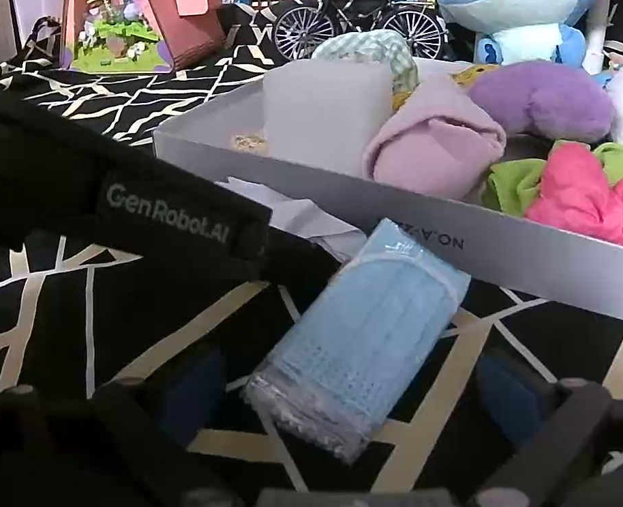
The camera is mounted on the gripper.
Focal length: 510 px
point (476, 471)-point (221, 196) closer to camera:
point (221, 196)
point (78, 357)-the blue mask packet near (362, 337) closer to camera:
blue mask packet near (362, 337)
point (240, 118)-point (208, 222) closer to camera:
point (208, 222)
